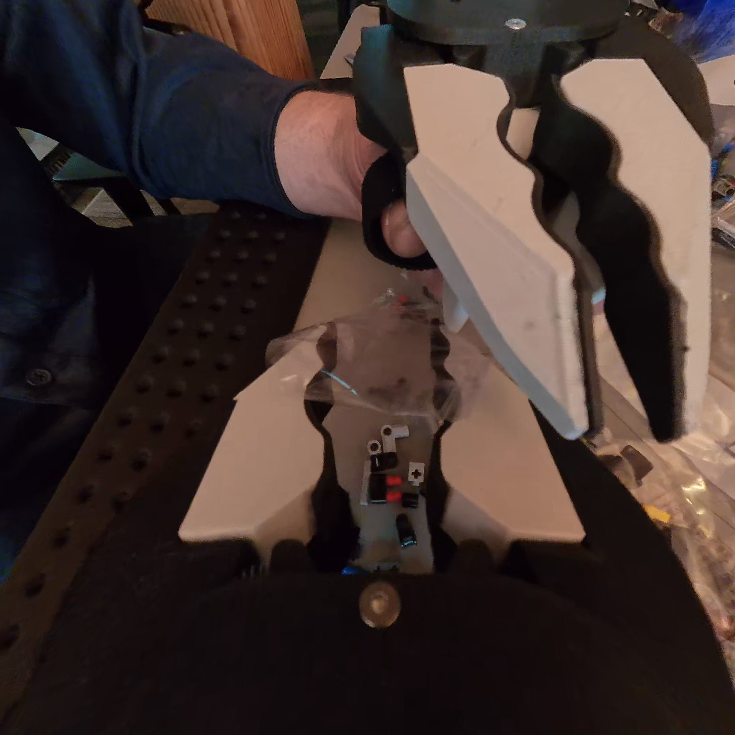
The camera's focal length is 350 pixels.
The surface at <362, 537> and the desk at pixel <348, 272> sit about 0.184 metres from each other.
Along the camera's viewing axis, the surface at <726, 443> is 0.161 metres out.
Going straight from the surface at <571, 146> to the surface at <726, 443> covers 0.170 metres.
Between the surface at <362, 537> and the desk at pixel <348, 272>, the one lying at greater depth is the desk at pixel <348, 272>.
Seen from the camera, the surface at <498, 529> lies at a depth of 0.063 metres.
The distance from the camera to the surface at <458, 29> is 0.095 metres.
The camera sees the surface at <571, 146> at a depth of 0.086 metres.
